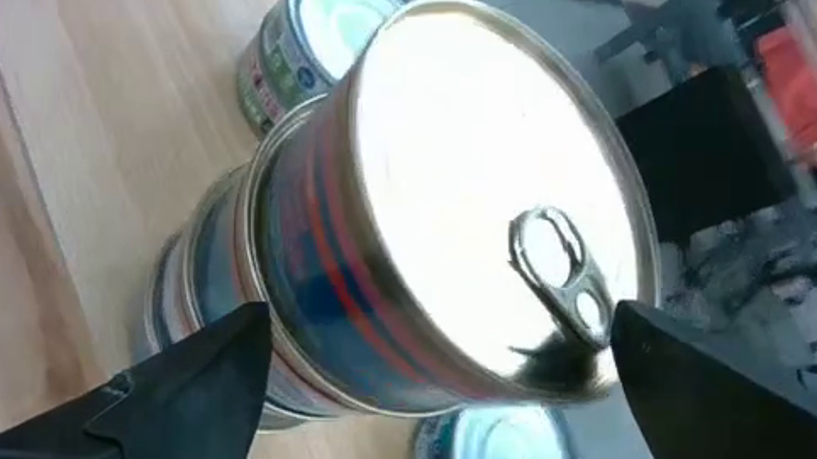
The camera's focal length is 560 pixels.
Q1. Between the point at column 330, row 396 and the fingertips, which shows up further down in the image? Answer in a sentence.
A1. The point at column 330, row 396 is further down in the image.

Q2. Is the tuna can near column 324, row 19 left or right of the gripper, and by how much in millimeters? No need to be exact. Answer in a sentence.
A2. The TCP must translate sideways to align with the tuna can near column 324, row 19, by 45 mm left.

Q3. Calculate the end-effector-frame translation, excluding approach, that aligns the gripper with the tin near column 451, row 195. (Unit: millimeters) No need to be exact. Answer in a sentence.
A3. Centering the claw on the tin near column 451, row 195 means moving it 1 mm left and 27 mm up.

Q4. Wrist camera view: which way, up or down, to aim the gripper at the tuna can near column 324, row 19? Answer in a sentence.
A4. Aiming the end effector at the tuna can near column 324, row 19 requires, in the camera image, a move up.

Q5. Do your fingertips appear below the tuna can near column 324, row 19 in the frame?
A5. Yes.

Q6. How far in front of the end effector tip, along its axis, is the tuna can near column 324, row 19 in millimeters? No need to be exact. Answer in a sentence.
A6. Depth-wise, along the approach, the tuna can near column 324, row 19 lies in front of the fingers by 165 mm.

